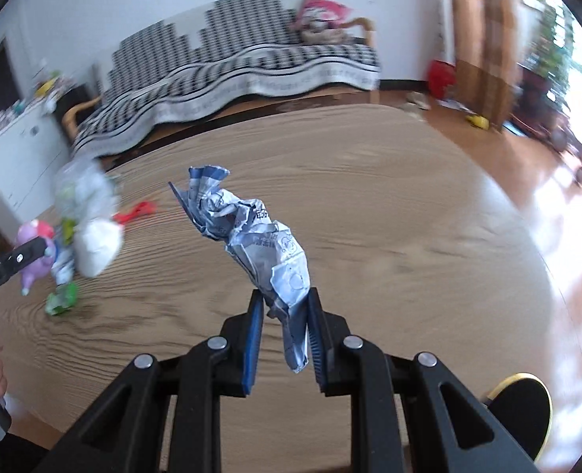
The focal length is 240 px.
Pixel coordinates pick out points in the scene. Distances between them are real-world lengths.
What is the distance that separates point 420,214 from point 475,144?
55.80 inches

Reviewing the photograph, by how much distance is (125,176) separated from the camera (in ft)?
1.362

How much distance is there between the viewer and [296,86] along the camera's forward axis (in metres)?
0.935

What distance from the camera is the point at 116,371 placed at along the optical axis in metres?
0.168

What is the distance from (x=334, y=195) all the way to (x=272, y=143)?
0.168 metres

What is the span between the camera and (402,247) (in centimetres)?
22.1

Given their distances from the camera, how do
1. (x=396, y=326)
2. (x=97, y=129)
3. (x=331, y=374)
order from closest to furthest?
(x=331, y=374) → (x=396, y=326) → (x=97, y=129)

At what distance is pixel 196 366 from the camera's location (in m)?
0.064

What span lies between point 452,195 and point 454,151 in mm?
124

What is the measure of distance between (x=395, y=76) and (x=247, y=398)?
7.600 ft

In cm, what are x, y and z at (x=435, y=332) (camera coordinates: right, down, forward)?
(12.0, 7.8, 16.4)

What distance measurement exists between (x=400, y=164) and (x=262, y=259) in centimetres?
27.3

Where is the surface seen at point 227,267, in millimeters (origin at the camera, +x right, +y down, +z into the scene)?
(-63, 31, 236)

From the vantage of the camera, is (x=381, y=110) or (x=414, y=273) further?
(x=381, y=110)

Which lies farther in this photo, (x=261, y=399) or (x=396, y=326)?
(x=396, y=326)

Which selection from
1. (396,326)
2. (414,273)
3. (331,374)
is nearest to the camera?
(331,374)

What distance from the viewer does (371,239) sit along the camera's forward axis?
233 mm

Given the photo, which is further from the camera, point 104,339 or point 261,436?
point 104,339

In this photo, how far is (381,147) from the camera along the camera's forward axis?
1.100 ft

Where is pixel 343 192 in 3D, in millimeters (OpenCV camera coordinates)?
(62, -52, 281)

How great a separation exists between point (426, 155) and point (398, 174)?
7.9 centimetres

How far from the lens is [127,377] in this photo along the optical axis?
2.18 inches

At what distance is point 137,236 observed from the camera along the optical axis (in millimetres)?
288
